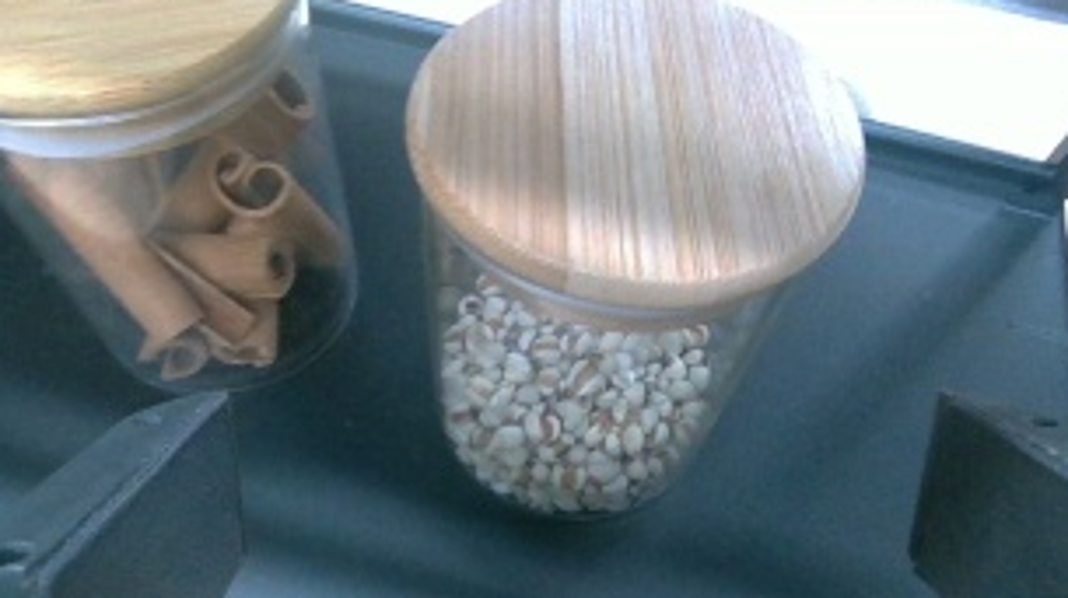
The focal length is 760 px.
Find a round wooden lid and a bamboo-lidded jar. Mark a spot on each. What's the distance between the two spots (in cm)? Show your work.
Round wooden lid: at (40, 33), depth ≈ 11.4 cm
Bamboo-lidded jar: at (639, 155), depth ≈ 10.6 cm
Gap in the image plane ≈ 9.1 cm
Depth gap = 11.4 - 10.6 = 0.8 cm
Total distance = sqrt(gap in the image plane^2 + depth gap^2) = sqrt(9.1^2 + 0.8^2) = 9.1 cm
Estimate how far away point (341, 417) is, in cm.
18.0
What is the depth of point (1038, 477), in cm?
7.6
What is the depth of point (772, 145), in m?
0.108
